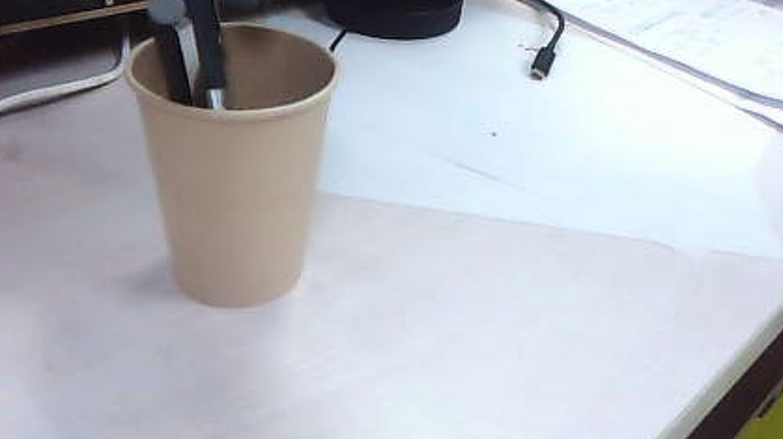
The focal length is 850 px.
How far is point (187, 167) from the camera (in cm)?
29.6
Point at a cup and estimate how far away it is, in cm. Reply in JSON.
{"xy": [236, 167], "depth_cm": 29.3}
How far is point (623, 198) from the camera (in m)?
0.426
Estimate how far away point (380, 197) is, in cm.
40.7
